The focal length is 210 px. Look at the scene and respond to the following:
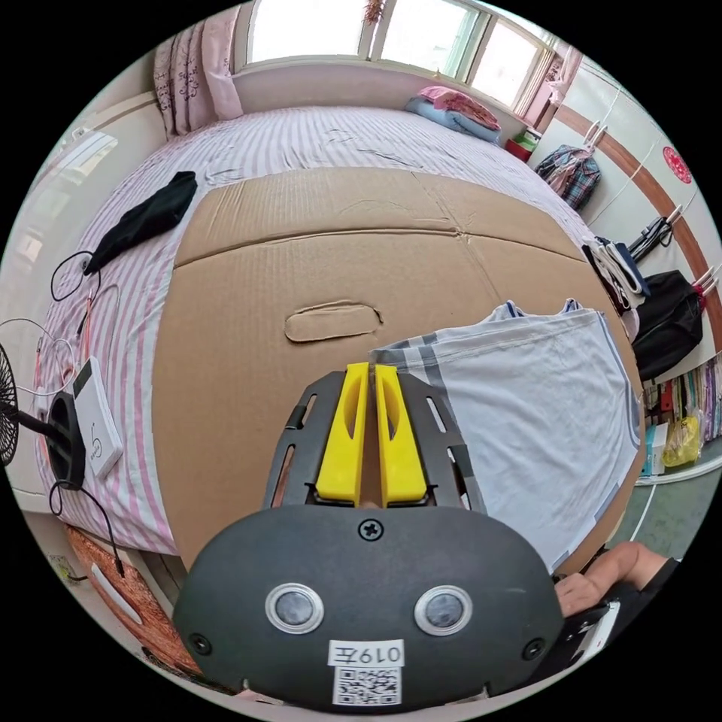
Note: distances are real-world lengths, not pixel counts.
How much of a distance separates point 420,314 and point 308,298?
138 millimetres

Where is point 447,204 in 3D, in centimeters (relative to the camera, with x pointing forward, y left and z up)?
(35.7, -18.2, 34.6)

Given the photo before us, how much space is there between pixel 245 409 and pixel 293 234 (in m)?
0.257

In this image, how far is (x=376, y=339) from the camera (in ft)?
0.777

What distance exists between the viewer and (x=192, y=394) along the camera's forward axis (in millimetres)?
193

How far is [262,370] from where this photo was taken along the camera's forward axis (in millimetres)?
211

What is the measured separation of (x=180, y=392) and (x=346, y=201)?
393 mm

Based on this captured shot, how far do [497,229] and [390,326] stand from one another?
0.385 metres

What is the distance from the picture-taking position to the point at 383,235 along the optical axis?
0.294 metres

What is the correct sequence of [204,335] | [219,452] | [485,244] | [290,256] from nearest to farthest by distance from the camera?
[219,452], [204,335], [290,256], [485,244]

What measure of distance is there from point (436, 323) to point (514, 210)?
56.3 cm

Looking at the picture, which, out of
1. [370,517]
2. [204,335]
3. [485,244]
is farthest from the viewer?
[485,244]

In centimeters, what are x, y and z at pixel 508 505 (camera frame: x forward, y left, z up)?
(18.3, -17.3, -16.6)

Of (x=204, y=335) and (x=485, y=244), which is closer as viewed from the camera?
(x=204, y=335)

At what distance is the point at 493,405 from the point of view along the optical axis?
0.218 metres

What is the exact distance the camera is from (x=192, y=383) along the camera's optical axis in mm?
196

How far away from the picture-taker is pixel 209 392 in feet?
0.645

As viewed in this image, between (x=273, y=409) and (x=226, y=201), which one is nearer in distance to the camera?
(x=273, y=409)

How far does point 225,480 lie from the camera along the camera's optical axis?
0.560 feet

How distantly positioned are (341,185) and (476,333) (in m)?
0.381

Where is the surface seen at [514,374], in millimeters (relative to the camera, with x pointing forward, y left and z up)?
(234, -196, -13)

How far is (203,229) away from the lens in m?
0.268

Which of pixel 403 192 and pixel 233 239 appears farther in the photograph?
pixel 403 192
